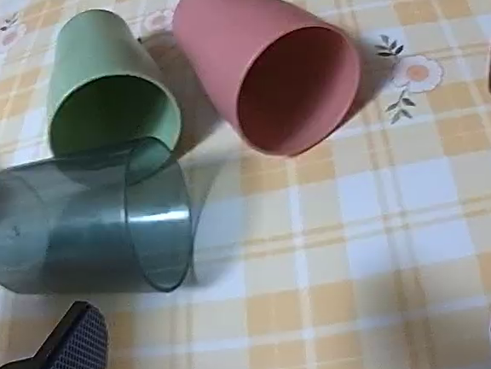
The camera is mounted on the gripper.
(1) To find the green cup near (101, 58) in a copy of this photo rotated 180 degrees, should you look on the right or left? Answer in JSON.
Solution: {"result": "right"}
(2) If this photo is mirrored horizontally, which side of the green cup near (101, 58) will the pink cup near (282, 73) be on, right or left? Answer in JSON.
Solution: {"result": "left"}
